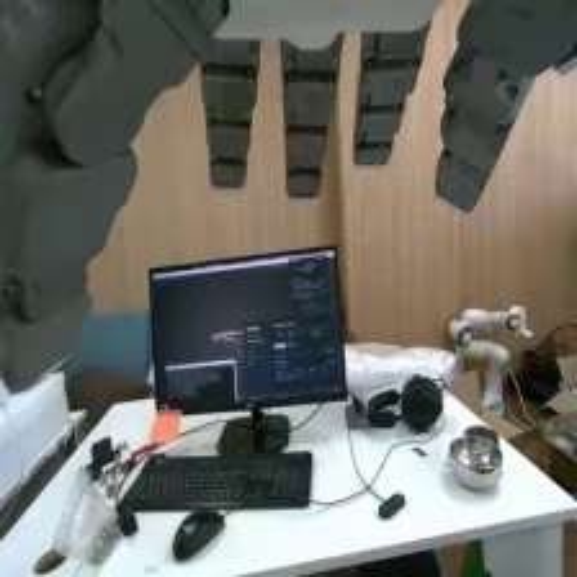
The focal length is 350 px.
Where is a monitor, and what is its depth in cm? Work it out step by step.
Location: (251, 333)
Edge pixels: (152, 349), (340, 336)
Span in the image = √((340 − 152)² + (349 − 336)²) = 188 px
Real span ≈ 53.3 cm
Depth = focal length × real span / span in the image = 350 × 53.3 / 188 = 99.2 cm
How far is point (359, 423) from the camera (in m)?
1.040
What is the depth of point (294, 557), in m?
0.654
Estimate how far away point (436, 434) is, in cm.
95.8
